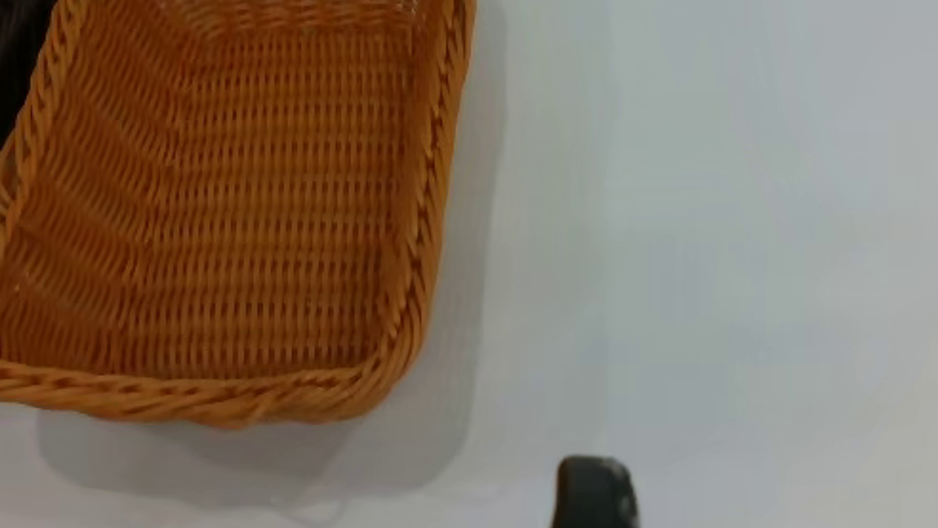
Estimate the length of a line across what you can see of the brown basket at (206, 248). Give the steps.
Real size: about 19.6 cm
Edge pixels: (26, 104), (449, 167)
Size in the image = sqrt((449 - 26)^2 + (167 - 104)^2) = 428 px
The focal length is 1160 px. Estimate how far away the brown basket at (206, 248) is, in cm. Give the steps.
Distance = focal length * real size / size in the image = 1160 * 19.6 / 428 = 53.1 cm
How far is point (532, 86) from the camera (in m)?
0.597
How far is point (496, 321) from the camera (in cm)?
52.6
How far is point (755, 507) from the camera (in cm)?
46.8
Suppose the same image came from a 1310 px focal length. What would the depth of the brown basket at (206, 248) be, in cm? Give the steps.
Distance = focal length * real size / size in the image = 1310 * 19.6 / 428 = 60.0 cm
